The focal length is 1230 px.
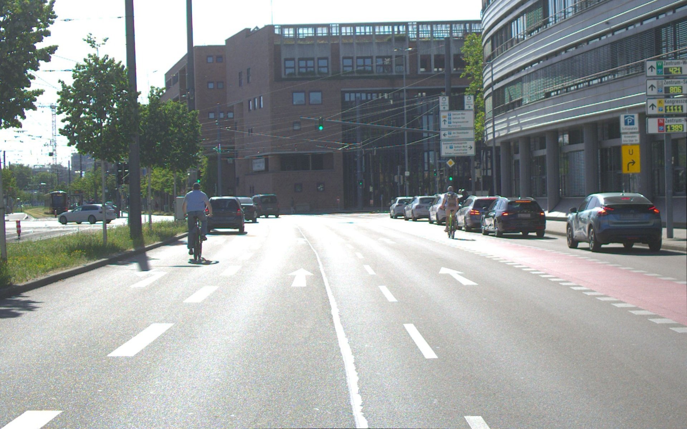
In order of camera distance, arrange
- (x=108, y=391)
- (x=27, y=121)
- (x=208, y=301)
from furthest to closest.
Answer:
(x=27, y=121), (x=208, y=301), (x=108, y=391)

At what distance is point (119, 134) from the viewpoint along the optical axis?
115ft

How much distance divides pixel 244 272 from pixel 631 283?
760 cm

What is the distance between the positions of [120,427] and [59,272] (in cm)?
1412

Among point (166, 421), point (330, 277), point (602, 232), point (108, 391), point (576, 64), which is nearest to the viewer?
point (166, 421)

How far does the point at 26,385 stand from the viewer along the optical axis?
390 inches

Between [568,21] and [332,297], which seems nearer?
[332,297]

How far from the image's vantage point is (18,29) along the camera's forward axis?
23.2 m

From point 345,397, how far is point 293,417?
1052 millimetres

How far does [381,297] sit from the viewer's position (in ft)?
59.6

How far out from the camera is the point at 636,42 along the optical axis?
157 feet

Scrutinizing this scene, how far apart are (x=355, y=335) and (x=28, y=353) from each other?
11.8ft

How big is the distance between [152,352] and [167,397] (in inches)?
103

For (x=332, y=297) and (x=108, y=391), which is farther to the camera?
(x=332, y=297)

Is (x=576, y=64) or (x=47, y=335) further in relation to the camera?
(x=576, y=64)

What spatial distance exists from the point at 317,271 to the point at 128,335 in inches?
417

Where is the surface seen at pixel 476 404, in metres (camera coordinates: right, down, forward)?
(1.01, 1.44, 9.16)

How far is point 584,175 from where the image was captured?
57994 mm

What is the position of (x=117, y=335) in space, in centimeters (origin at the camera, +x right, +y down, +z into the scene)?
(-248, 138, 1359)

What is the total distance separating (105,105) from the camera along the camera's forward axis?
3494cm

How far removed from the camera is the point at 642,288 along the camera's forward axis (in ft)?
63.2

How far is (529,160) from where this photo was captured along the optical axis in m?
70.5

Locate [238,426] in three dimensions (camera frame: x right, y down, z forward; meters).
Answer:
(-0.70, 1.47, 8.39)
